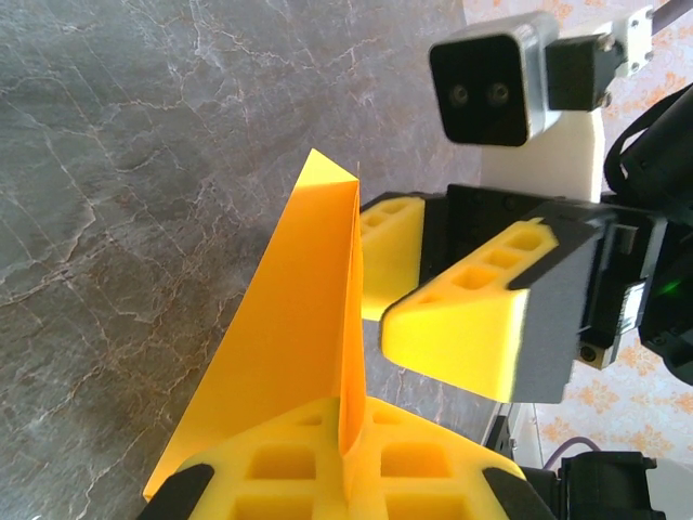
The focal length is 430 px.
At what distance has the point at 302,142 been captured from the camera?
22.5 centimetres

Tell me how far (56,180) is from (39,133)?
0.013 metres

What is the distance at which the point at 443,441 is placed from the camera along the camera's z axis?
7.0cm

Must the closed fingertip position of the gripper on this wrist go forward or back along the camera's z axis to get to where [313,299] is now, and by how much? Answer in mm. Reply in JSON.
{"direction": "forward", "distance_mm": 24}

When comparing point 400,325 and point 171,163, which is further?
point 171,163

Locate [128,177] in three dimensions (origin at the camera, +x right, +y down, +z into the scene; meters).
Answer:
(-0.070, -0.028, 0.140)

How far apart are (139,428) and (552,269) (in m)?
0.134

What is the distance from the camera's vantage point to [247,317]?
0.374ft

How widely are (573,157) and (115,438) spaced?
0.606 feet

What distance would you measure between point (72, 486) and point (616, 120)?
67.5 centimetres

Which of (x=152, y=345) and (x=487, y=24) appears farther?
(x=487, y=24)

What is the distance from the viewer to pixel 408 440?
7.1 centimetres

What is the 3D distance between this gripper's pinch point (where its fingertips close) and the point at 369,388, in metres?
0.172

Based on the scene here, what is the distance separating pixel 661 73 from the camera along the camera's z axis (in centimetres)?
53.0

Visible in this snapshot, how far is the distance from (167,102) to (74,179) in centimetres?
4.8

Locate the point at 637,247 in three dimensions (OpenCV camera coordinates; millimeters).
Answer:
(102, -5, 146)

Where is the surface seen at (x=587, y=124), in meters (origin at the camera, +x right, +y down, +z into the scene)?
(0.089, -0.049, 0.152)

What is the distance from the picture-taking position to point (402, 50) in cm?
35.9

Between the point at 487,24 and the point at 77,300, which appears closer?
the point at 77,300

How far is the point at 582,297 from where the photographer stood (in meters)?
0.130

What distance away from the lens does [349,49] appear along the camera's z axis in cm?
27.8

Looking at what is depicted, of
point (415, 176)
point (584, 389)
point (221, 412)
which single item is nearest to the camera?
point (221, 412)

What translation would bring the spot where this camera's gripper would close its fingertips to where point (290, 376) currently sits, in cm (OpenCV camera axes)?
(-1.5, -0.4, 1.9)

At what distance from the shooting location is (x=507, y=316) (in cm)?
11.2

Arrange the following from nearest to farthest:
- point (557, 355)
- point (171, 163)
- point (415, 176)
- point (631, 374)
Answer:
point (557, 355), point (171, 163), point (415, 176), point (631, 374)

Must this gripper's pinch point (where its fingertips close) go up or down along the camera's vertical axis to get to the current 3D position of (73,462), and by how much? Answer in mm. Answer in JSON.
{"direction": "down", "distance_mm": 21}

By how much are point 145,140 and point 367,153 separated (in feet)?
0.546
